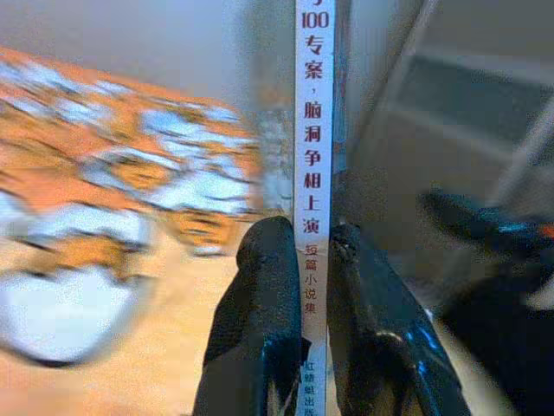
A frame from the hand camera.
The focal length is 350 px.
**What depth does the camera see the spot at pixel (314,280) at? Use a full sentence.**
The distance between the lens and the spot at pixel (314,280) is 9.0 cm.

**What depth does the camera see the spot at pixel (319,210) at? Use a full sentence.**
The distance between the lens and the spot at pixel (319,210) is 8.5 cm.

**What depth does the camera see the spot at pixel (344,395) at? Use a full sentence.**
The distance between the lens and the spot at pixel (344,395) is 7.0 cm.

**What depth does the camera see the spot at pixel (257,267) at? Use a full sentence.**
The distance between the lens and the spot at pixel (257,267) is 7.6 cm.

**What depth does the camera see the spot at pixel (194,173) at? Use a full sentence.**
The distance between the lens and the spot at pixel (194,173) is 67.2 cm.

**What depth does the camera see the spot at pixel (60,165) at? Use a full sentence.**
The distance between the lens and the spot at pixel (60,165) is 54.2 cm.

